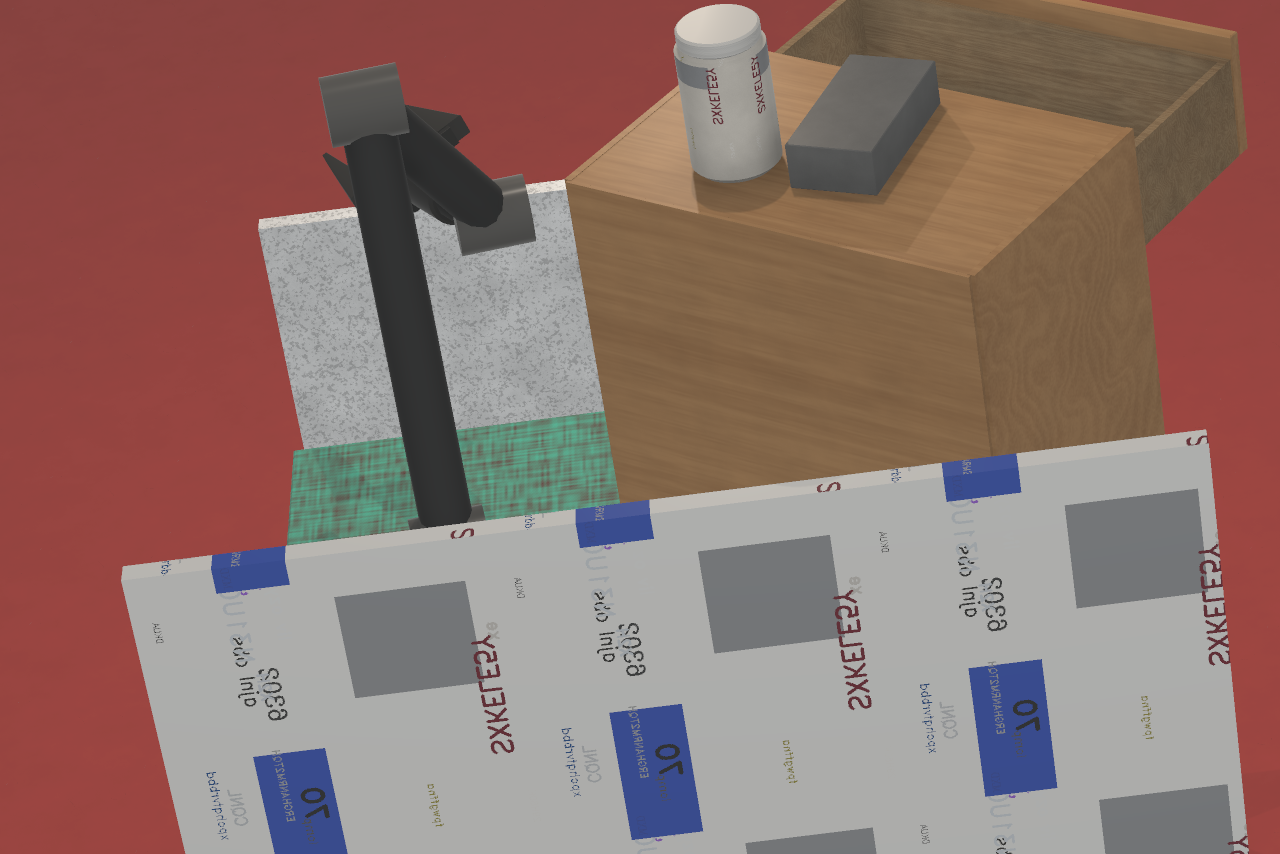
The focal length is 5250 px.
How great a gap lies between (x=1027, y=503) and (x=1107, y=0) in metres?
3.22

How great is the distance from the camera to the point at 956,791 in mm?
4242

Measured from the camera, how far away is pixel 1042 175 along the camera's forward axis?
14.410 ft

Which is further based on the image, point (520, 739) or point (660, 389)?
point (660, 389)

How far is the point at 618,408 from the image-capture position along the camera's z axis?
15.121 feet

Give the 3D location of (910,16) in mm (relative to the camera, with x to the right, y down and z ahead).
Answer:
(245, -372, 4761)

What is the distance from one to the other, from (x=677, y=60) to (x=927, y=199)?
0.791ft

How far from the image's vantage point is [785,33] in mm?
7281

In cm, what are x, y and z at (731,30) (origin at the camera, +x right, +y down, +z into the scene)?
(7.7, -33.2, 439.6)

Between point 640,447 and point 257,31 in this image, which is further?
point 257,31

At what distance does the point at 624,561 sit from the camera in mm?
4116

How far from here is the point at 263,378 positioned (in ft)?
22.00

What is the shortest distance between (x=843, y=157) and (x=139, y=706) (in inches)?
77.55

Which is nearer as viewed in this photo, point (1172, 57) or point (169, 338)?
point (1172, 57)

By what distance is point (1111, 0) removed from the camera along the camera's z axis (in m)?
7.23

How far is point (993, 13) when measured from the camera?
4706 mm

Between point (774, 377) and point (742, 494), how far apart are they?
1.268ft
